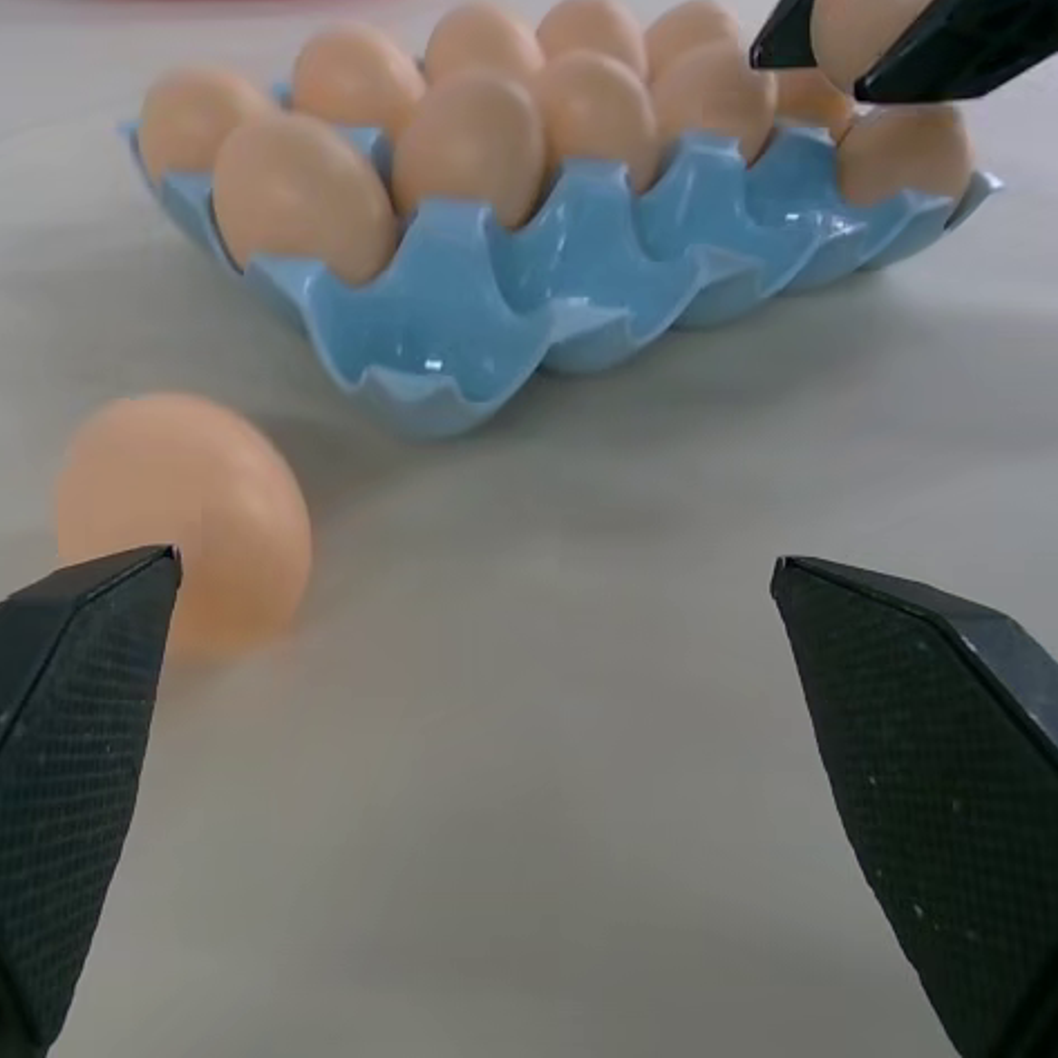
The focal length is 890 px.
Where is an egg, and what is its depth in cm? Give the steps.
Pixel: (294, 186)
Edges: (212, 181), (391, 210)
Apparent size = sqrt((391 - 212)**2 + (210 - 181)**2) = 181 px
True size ~ 4.1 cm
Distance from the camera = focal length * true size / apparent size = 890 * 4.1 / 181 = 20.2 cm
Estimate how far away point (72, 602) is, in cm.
7.5
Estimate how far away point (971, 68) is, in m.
0.209
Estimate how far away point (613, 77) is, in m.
0.223
